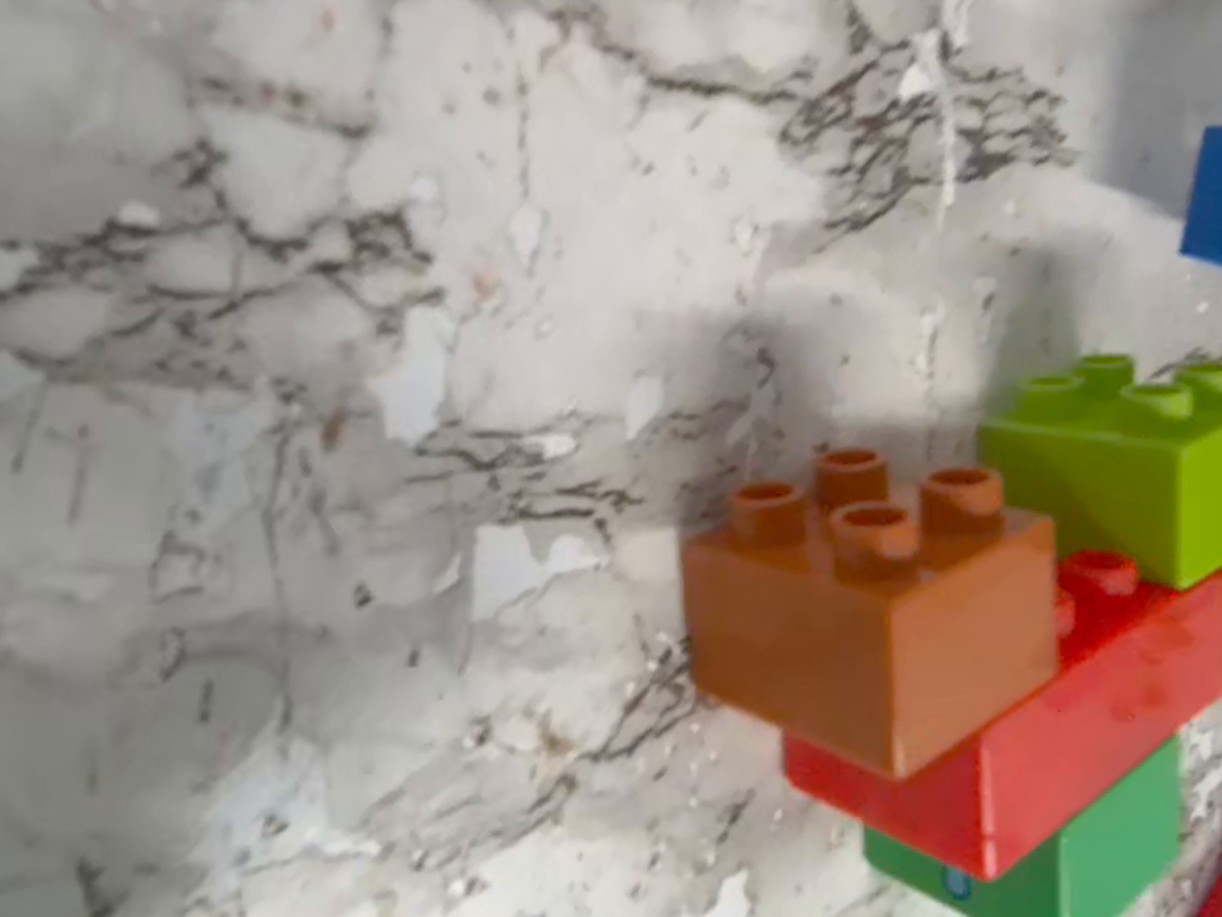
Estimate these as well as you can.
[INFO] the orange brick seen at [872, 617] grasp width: 0.043 metres
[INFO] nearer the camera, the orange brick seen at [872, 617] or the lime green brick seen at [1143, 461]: the orange brick
